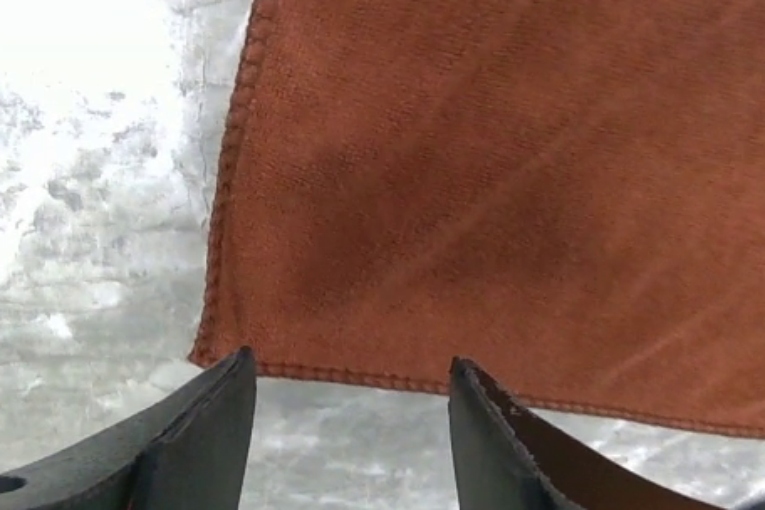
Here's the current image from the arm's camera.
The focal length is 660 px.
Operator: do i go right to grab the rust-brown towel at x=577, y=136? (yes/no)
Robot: yes
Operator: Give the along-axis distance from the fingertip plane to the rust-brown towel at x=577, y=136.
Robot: 5.1 cm
